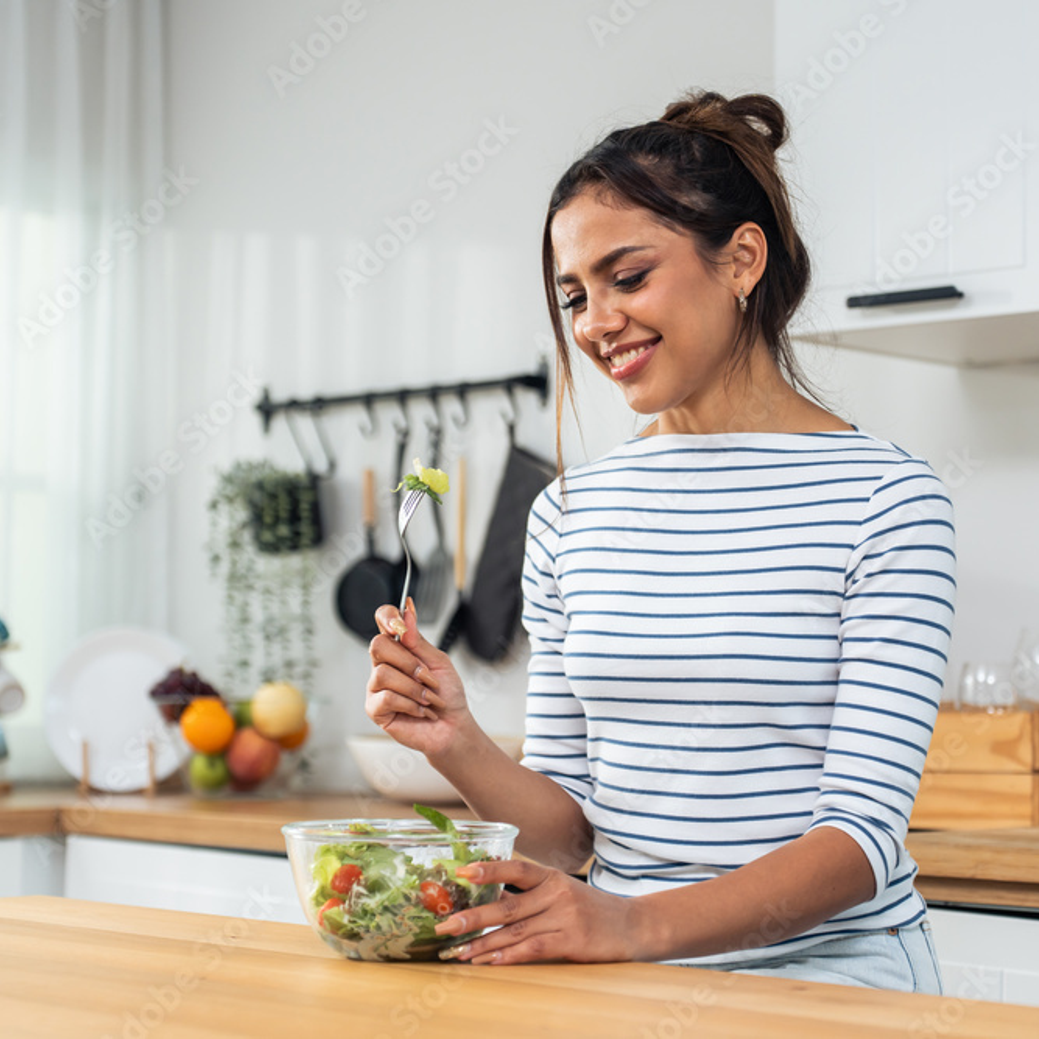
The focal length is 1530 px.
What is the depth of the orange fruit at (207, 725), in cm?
274.2
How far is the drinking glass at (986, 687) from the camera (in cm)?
206.2
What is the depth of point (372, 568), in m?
2.893
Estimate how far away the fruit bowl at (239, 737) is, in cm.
277.3
